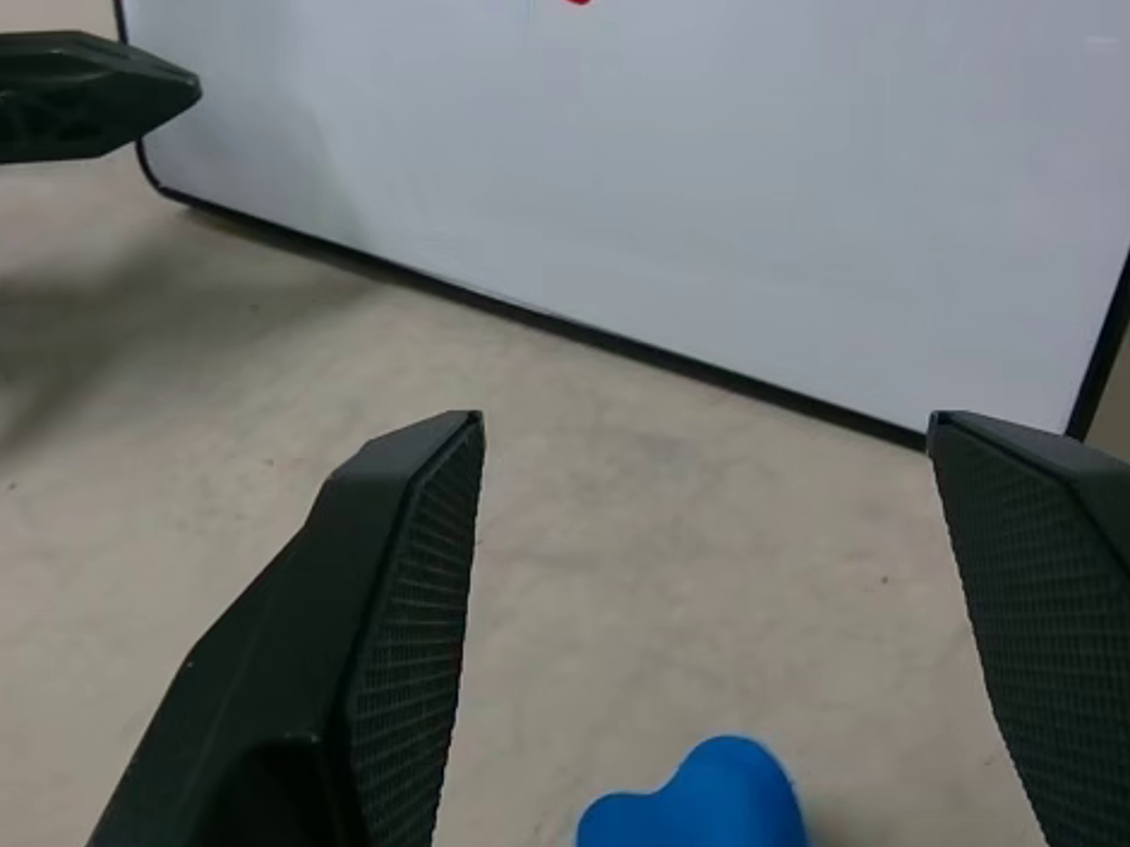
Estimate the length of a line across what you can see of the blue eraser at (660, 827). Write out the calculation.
True span ~ 3.5 cm
Endpoints: (579, 827), (804, 827)
Span in the image = 804 - 579 = 225 px
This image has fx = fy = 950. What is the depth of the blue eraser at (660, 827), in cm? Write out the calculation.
Depth = focal length * true span / span in the image = 950 * 3.5 / 225 = 14.8 cm
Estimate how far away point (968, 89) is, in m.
0.184
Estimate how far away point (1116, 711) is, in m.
0.067
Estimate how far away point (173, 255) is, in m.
0.305
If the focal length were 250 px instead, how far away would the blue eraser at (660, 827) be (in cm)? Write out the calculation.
Depth = focal length * true span / span in the image = 250 * 3.5 / 225 = 3.9 cm
